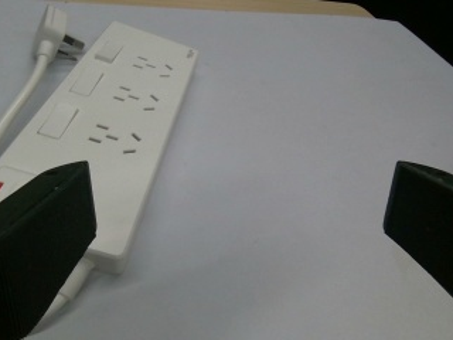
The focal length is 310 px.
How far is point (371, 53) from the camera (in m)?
0.469
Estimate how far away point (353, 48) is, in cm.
45.7
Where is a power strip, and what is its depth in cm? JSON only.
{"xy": [104, 121], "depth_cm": 21.2}
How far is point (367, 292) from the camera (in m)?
0.221
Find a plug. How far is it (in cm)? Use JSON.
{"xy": [57, 46], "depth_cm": 25.0}
